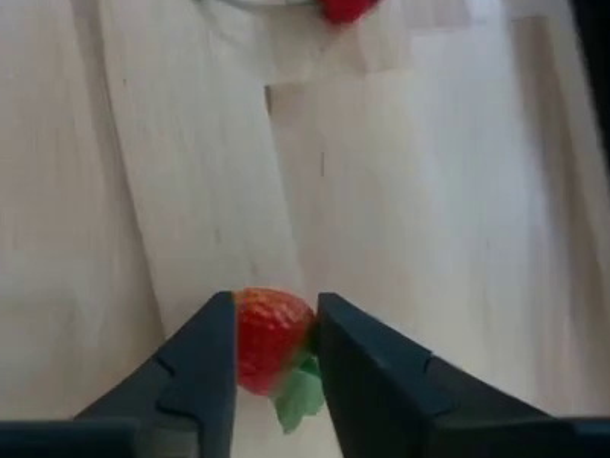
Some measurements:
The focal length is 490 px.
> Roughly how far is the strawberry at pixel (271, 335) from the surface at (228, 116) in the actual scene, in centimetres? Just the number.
5.6
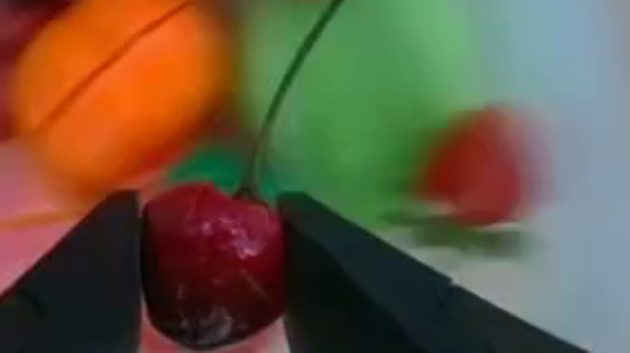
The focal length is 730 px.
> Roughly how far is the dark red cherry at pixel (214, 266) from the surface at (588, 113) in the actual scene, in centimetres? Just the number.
13.4
